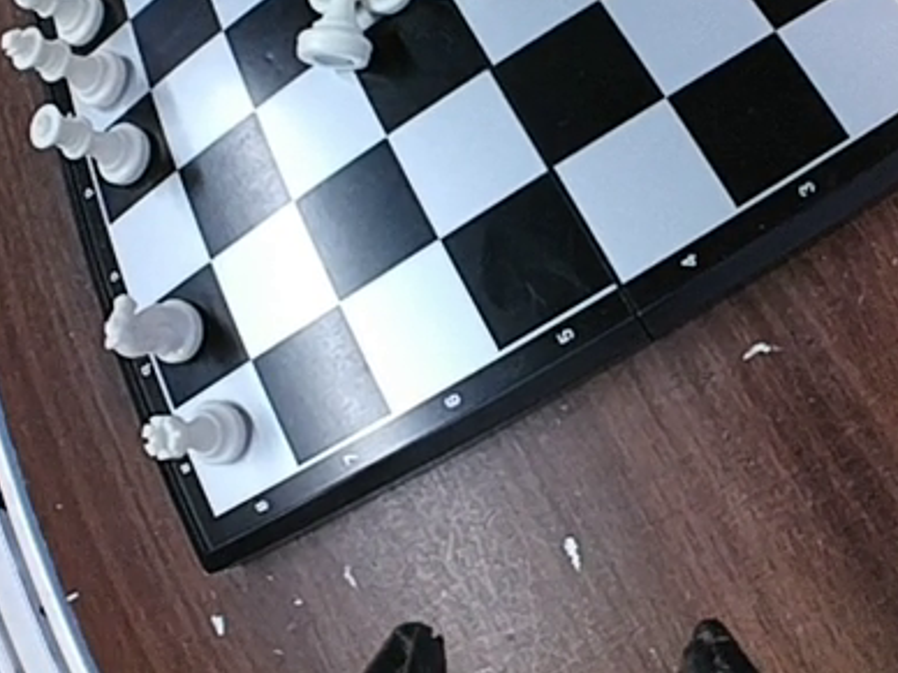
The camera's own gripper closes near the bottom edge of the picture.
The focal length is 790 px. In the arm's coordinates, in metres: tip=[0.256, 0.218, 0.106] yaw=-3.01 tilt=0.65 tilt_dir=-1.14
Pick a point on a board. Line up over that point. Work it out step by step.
Board: at (420, 241)
Where the gripper would land: (644, 533)
Gap right in the picture ≈ -0.052 m
Gap up in the picture ≈ 0.073 m
Picture right, in the arm's axes = (cos(yaw), sin(yaw)) = (cos(-3.01), sin(-3.01)) = (-0.991, -0.131)
Picture up, in the arm's axes = (-sin(yaw), cos(yaw)) = (0.131, -0.991)
Move = gap right × picture right + gap up × picture up = -0.052 × (-0.991, -0.131) + 0.073 × (0.131, -0.991) = (0.061, -0.066) m
Target = tip + move = (0.256, 0.218) + (0.061, -0.066) = (0.317, 0.152) m
Distance to move = √(0.061² + (-0.066)²) = 0.090 m
Lined up before the move (within 0.02 m)? 0.090 ≥ 0.02, so no
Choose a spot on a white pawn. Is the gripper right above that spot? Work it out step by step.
White pawn: at (121, 149)
Where the gripper would land: (644, 533)
Gap right in the picture ≈ -0.147 m
Gap up in the picture ≈ 0.105 m
Picture right, in the arm's axes = (cos(yaw), sin(yaw)) = (cos(-3.01), sin(-3.01)) = (-0.991, -0.131)
Picture up, in the arm's axes = (-sin(yaw), cos(yaw)) = (0.131, -0.991)
Move = gap right × picture right + gap up × picture up = -0.147 × (-0.991, -0.131) + 0.105 × (0.131, -0.991) = (0.159, -0.085) m
Target = tip + move = (0.256, 0.218) + (0.159, -0.085) = (0.415, 0.133) m
Distance to move = √(0.159² + (-0.085)²) = 0.180 m
Lined up (within 0.02 m)? 0.180 ≥ 0.02, so no
